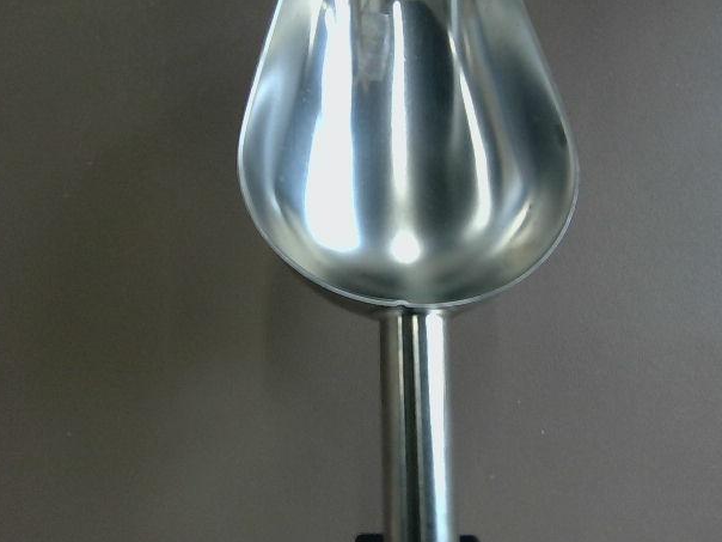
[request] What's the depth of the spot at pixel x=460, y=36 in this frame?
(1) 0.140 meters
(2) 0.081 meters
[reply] (1)
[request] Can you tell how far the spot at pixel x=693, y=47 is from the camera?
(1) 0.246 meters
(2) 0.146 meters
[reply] (1)
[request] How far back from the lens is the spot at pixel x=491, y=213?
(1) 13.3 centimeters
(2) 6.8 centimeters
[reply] (1)
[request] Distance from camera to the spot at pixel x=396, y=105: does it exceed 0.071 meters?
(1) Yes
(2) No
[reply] (1)
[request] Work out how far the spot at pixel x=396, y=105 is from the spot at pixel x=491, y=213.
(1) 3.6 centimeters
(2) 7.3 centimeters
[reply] (1)
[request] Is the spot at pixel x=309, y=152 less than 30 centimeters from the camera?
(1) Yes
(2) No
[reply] (1)
